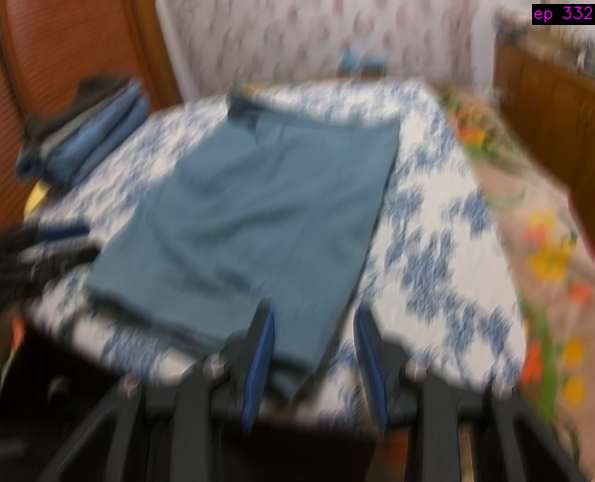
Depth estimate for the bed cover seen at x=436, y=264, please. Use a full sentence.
From the lens, the bed cover seen at x=436, y=264 is about 16.8 centimetres away.

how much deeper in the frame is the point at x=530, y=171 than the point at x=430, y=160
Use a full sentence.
How much farther the point at x=530, y=171 is than the point at x=430, y=160 from the camera: 35.4 centimetres.

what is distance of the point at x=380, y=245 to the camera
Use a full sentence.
The camera's distance to the point at x=380, y=245 comes out to 18.7 centimetres.

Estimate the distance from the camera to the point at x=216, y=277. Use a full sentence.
The camera's distance to the point at x=216, y=277 comes out to 18.8 centimetres.

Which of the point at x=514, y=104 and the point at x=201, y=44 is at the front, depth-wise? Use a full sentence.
In the depth comparison of the point at x=514, y=104 and the point at x=201, y=44, the closer one is the point at x=514, y=104.

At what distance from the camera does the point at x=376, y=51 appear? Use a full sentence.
The point at x=376, y=51 lies at roughly 168.6 centimetres from the camera.

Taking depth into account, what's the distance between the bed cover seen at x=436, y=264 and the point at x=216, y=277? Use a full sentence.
Taking depth into account, the bed cover seen at x=436, y=264 and the point at x=216, y=277 are 14.2 centimetres apart.

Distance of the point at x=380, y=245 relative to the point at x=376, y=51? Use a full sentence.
The point at x=376, y=51 and the point at x=380, y=245 are 207.0 centimetres apart.

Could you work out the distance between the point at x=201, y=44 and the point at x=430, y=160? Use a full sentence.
The point at x=201, y=44 and the point at x=430, y=160 sit about 236.6 centimetres from each other.

